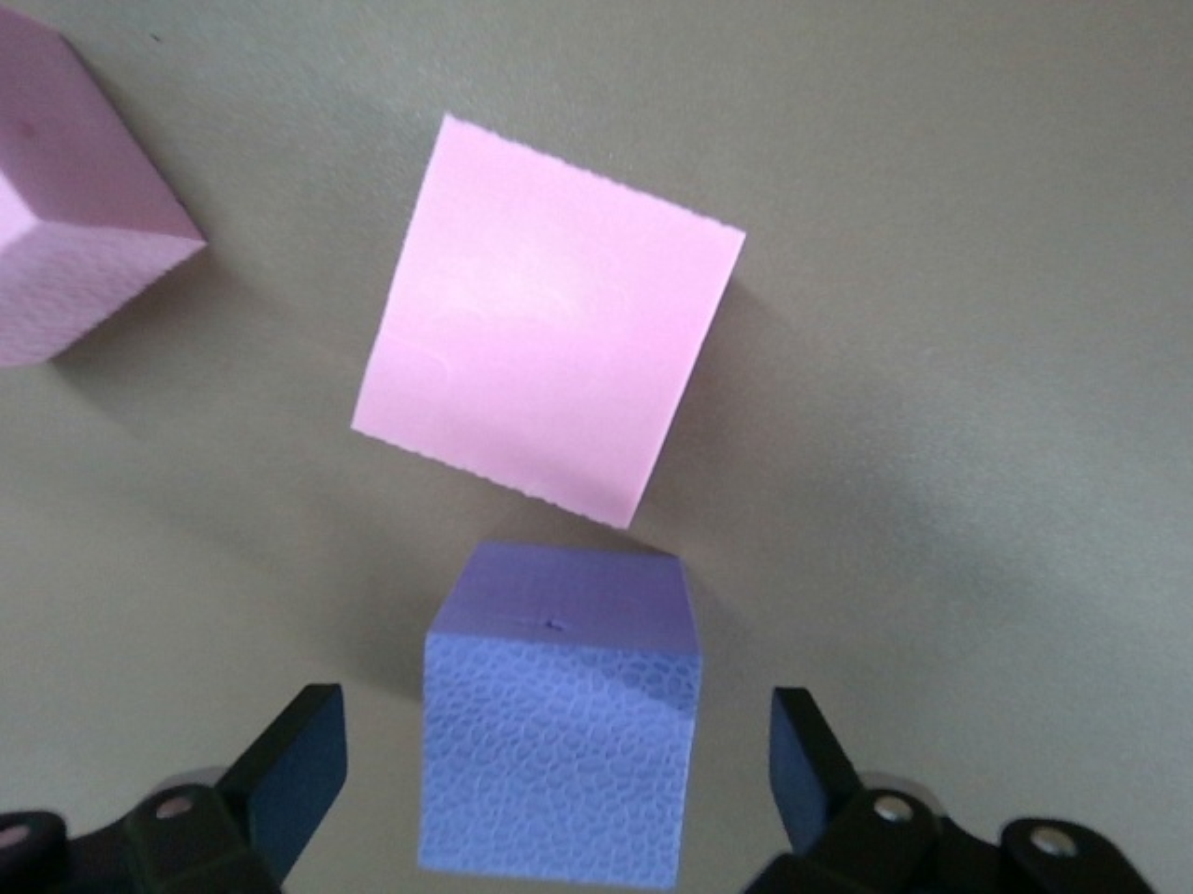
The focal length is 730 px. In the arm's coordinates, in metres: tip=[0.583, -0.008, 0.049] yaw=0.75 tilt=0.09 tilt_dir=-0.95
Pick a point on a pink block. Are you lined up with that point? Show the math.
Pink block: pixel (556, 289)
Where the gripper would land: (557, 727)
Gap right in the image ≈ 0.003 m
Gap up in the image ≈ 0.097 m
Image right, in the arm's axes = (cos(yaw), sin(yaw)) = (cos(0.75), sin(0.75)) = (0.732, 0.682)
Image up, in the arm's axes = (-sin(yaw), cos(yaw)) = (-0.682, 0.732)
Move = gap right * image right + gap up * image up = 0.003 * (0.732, 0.682) + 0.097 * (-0.682, 0.732) = (-0.064, 0.073) m
Target = tip + move = (0.583, -0.008) + (-0.064, 0.073) = (0.519, 0.065) m
Distance to move = sqrt((-0.064)^2 + 0.073^2) = 0.097 m
Lined up (within 0.02 m)? 0.097 >= 0.02, so no
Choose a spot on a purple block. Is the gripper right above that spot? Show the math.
Purple block: pixel (562, 680)
Where the gripper would land: (557, 727)
Gap right in the image ≈ 0.002 m
Gap up in the image ≈ 0.015 m
Image right, in the arm's axes = (cos(yaw), sin(yaw)) = (cos(0.75), sin(0.75)) = (0.732, 0.682)
Image up, in the arm's axes = (-sin(yaw), cos(yaw)) = (-0.682, 0.732)
Move = gap right * image right + gap up * image up = 0.002 * (0.732, 0.682) + 0.015 * (-0.682, 0.732) = (-0.009, 0.012) m
Target = tip + move = (0.583, -0.008) + (-0.009, 0.012) = (0.574, 0.004) m
Distance to move = sqrt((-0.009)^2 + 0.012^2) = 0.015 m
Lined up (within 0.02 m)? 0.015 < 0.02, so yes
